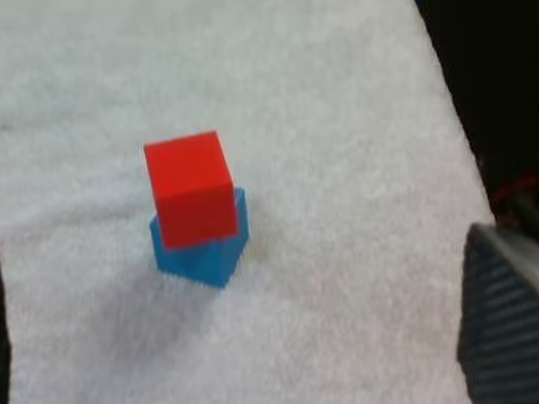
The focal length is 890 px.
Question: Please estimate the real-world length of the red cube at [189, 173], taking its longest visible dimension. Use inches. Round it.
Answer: 2 inches

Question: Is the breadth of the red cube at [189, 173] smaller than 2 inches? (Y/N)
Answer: Y

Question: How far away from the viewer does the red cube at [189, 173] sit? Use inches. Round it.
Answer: 17 inches

